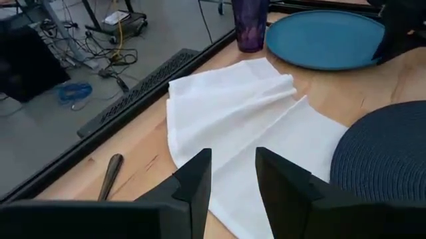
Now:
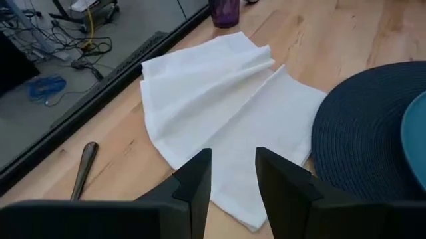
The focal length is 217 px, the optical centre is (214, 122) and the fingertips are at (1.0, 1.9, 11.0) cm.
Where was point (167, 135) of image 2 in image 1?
[187, 155]
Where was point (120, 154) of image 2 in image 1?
[143, 169]
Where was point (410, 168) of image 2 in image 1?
out of view
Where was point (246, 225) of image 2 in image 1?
out of view
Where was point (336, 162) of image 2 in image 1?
[354, 191]
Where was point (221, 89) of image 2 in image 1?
[242, 114]
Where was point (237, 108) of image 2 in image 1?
[257, 134]
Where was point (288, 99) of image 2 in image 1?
[308, 130]
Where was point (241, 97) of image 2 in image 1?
[262, 124]
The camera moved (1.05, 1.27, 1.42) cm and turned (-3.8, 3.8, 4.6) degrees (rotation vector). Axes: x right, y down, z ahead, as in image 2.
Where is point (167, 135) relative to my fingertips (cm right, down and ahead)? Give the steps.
Same point in image 1: (187, 155)
Lens distortion: small
With the camera's turn undone = (187, 155) rotated by (3.8, -3.8, -4.6) degrees = (175, 143)
Disparity in x = 175 − 167 = 8 px, too small to triangulate
Estimated depth ≈ 31.9 cm
Right of the camera = (x − centre x) × depth ÷ focal length = (167 − 214) × 31.9 ÷ 217 = -6.9 cm
Down from the camera = (y − centre y) × depth ÷ focal length = (135 − 122) × 31.9 ÷ 217 = 1.9 cm
Offset = (right, down, depth) − fingertips = (-6.9, 1.9, 31.9) − (1.0, 1.9, 11.0) = (-7.9, 0.0, 20.9) cm
Between the fingers? no
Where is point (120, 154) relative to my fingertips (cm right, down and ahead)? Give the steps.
Same point in image 1: (143, 169)
Lens distortion: small
With the camera's turn undone = (143, 169) rotated by (3.8, -3.8, -4.6) degrees = (131, 161)
Disparity in x = 131 − 120 = 11 px
Pixels from centre = 131 − 214 = -83 px
Depth = (focal length × move right − pixels from centre × move ahead) ÷ disparity = (217 × 1.05 − (-83) × 1.42) ÷ 11 = (227.85 − (-117.86)) ÷ 11 = 345.71 ÷ 11 = 31.4 cm
Right of the camera ≈ -13.8 cm
Down from the camera ≈ 4.7 cm
Offset = (right, down, depth) − fingertips = (-13.8, 4.7, 31.4) − (1.0, 1.9, 11.0) = (-14.8, 2.8, 20.4) cm
Between the fingers? no
